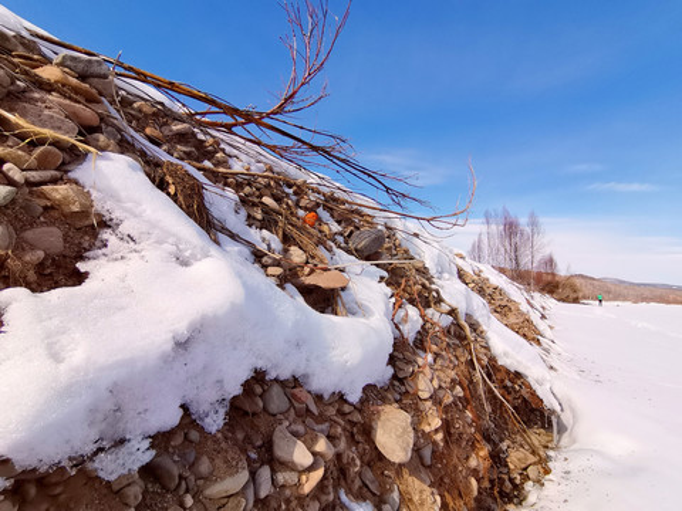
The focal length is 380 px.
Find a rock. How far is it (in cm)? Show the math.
Location: (68, 81)
Opposite edges: (37, 68), (100, 100)
Apparent size = sqrt((100 - 37)**2 + (100 - 68)**2) = 71 px
Physical size ~ 13.0 cm
Depth = focal length * physical size / apparent size = 380 * 13.0 / 71 = 69.6 cm
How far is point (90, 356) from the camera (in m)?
0.429
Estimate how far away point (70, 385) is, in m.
0.410
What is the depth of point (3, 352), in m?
0.408
